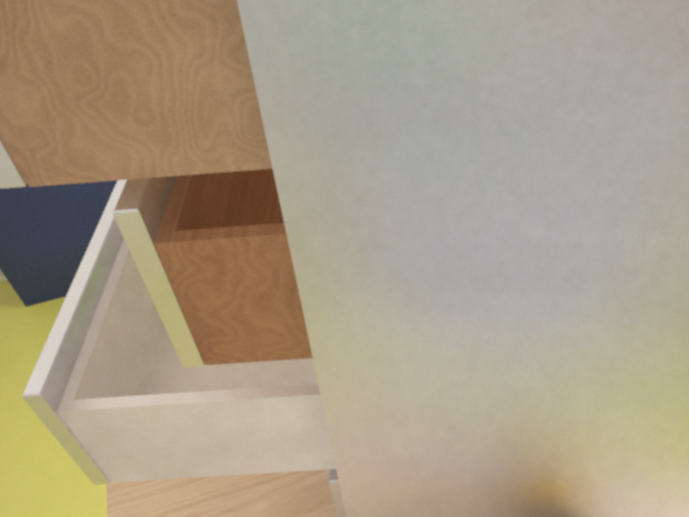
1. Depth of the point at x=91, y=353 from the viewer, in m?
0.415 m.
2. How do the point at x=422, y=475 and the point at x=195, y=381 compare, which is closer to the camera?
The point at x=422, y=475.
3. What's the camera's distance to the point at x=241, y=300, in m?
0.314 m.
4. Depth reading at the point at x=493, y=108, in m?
0.214 m.
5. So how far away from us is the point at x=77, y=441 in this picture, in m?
0.406 m.
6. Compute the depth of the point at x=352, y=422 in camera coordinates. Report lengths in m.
0.356 m.
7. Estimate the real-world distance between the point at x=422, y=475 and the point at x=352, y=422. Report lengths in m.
0.082 m.
